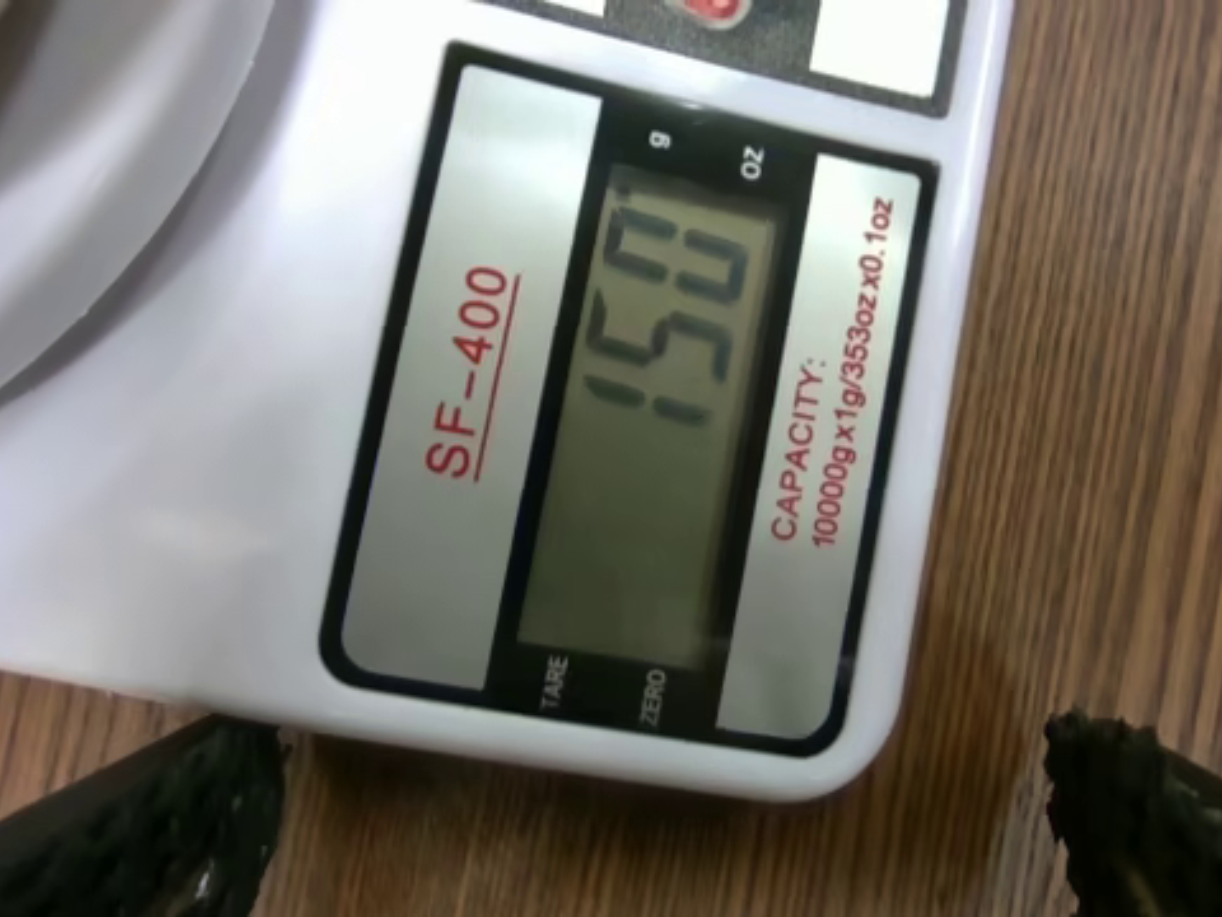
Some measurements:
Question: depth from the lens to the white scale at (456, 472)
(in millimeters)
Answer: The camera is 86 millimeters from the white scale at (456, 472).

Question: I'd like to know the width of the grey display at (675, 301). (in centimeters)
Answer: That'd be about 1.9 centimeters.

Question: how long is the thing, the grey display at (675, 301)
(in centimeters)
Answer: My estimate is 5.1 centimeters.

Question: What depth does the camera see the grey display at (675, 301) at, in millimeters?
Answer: Somewhere near 89 millimeters.

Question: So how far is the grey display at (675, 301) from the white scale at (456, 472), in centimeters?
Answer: Around 2.9 centimeters.

